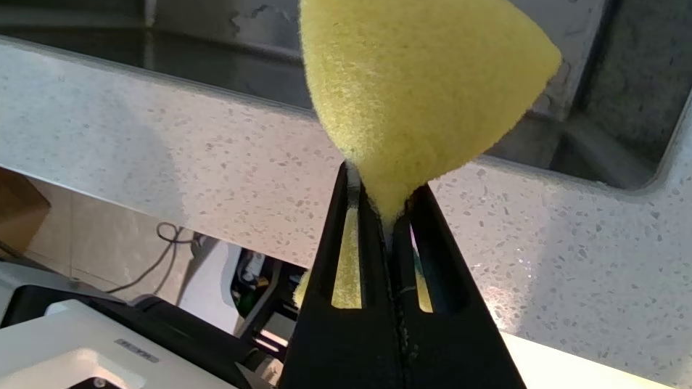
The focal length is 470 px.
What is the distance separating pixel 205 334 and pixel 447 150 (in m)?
0.464

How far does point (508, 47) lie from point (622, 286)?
0.225 meters

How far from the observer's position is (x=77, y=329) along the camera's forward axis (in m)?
0.381

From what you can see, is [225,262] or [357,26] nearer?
[357,26]

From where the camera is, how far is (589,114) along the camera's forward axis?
43.7 centimetres

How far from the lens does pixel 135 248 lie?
4.737 ft

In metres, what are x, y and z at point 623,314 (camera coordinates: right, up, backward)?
(0.163, -0.071, -0.279)

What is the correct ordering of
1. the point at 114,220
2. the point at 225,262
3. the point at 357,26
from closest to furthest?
the point at 357,26 < the point at 225,262 < the point at 114,220

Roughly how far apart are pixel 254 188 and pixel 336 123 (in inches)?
8.56

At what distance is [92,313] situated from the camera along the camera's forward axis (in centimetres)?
41.7

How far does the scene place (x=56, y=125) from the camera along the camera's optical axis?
34.6 cm

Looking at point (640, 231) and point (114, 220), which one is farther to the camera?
point (114, 220)

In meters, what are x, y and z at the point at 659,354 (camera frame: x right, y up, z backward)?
(0.184, -0.094, -0.278)

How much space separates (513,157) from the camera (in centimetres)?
30.4

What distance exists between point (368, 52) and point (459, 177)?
0.640 feet

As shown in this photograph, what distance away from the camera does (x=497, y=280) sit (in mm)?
294

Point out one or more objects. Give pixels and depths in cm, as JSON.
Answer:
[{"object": "yellow sponge", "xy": [421, 63], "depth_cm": 10.2}]

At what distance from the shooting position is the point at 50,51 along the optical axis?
337mm
